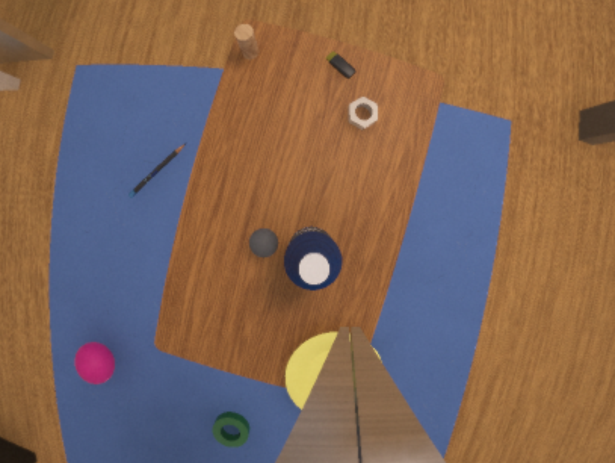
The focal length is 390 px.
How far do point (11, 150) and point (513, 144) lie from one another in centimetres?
209.5

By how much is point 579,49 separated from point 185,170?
175.9cm

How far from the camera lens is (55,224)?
1.770 feet

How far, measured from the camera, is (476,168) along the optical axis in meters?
0.538

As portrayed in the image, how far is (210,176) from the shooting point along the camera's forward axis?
535 mm

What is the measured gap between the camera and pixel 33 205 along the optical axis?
1343 mm

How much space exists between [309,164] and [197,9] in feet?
3.818

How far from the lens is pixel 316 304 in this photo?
549 mm

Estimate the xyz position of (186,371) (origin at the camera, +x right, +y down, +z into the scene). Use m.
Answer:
(-0.190, 0.216, 0.557)

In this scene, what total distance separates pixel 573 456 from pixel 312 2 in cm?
247.7

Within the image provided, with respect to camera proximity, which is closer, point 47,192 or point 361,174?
point 361,174

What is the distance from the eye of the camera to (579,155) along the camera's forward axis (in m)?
1.344

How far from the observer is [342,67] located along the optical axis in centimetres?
51.5

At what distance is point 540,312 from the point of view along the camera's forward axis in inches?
54.68

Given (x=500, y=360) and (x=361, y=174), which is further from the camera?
(x=500, y=360)

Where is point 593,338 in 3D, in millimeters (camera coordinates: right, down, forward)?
(1318, 491, 1402)
